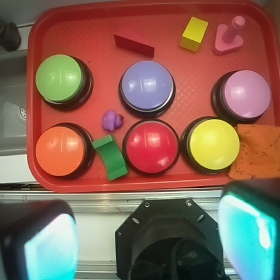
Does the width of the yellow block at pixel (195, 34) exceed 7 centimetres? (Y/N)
N.
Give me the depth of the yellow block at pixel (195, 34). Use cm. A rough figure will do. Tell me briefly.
The distance between the lens and the yellow block at pixel (195, 34) is 29 centimetres.
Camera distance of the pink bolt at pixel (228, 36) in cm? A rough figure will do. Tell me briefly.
The camera is separated from the pink bolt at pixel (228, 36) by 28 centimetres.
